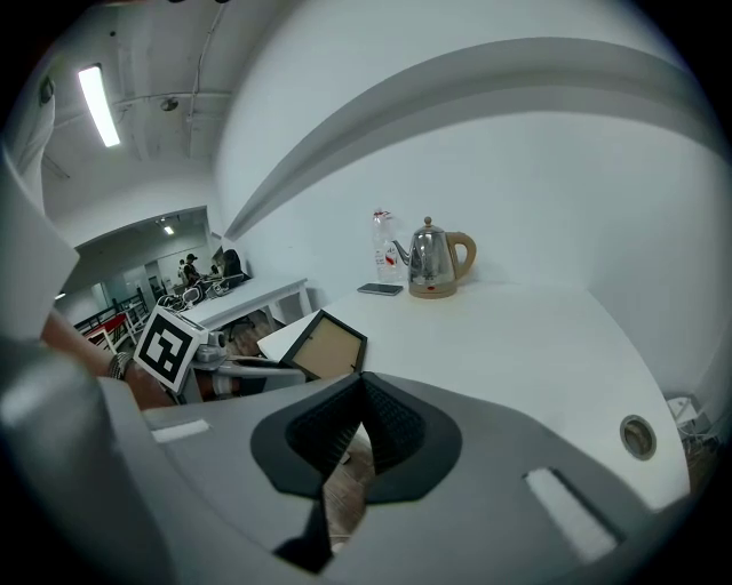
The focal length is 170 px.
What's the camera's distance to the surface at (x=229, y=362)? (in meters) About 0.167 meters.
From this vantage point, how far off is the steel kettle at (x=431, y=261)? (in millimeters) About 498 millimeters.
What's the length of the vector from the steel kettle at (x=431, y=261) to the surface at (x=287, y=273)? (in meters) About 1.330 meters.
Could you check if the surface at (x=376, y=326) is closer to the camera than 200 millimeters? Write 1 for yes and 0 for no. 0
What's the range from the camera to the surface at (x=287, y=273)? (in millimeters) About 1479 millimeters.
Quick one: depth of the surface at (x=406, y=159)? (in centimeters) About 56.4 centimeters.
